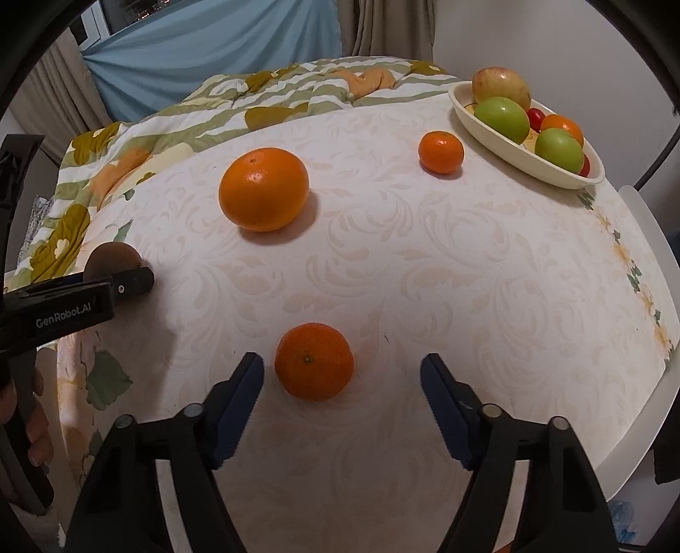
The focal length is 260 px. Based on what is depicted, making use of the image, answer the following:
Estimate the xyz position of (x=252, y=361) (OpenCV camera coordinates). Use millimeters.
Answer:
(-37, 29, 101)

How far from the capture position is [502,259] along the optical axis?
0.485 feet

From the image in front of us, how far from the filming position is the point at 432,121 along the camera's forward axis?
0.23m

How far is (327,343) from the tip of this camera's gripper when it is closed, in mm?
27

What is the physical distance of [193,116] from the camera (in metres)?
0.59

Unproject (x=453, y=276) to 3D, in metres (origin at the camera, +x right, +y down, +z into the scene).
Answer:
(0.067, -0.009, 0.145)

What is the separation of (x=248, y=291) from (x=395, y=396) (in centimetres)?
10.3

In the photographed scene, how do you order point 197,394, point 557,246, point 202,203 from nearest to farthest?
point 197,394 → point 557,246 → point 202,203

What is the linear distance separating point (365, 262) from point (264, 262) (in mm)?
63

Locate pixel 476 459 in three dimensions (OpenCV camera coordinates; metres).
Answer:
(0.038, 0.048, 0.055)

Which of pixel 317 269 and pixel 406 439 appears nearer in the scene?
pixel 406 439

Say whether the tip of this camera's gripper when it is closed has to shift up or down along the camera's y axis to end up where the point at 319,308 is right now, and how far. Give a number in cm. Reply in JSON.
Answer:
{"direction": "up", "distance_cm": 2.7}

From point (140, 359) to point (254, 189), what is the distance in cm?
13.7

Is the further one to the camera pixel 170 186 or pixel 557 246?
pixel 170 186

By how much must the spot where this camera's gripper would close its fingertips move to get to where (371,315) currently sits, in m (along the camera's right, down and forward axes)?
(0.015, -0.023, 0.010)

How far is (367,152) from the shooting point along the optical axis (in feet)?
0.66

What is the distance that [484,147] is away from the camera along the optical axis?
20.3cm

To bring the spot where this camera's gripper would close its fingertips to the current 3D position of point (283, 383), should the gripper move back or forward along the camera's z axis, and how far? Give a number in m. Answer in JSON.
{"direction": "back", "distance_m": 0.022}

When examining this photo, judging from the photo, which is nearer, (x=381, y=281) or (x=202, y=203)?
(x=381, y=281)

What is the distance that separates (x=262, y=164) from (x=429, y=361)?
0.14 meters

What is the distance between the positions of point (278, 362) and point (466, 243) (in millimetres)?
133

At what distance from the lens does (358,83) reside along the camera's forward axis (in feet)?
2.00

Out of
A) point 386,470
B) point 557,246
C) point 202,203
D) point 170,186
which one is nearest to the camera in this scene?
point 386,470

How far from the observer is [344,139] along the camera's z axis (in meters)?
0.21

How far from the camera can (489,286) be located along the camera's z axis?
0.14 meters

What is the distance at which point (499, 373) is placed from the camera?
118mm

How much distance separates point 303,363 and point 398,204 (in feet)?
0.41
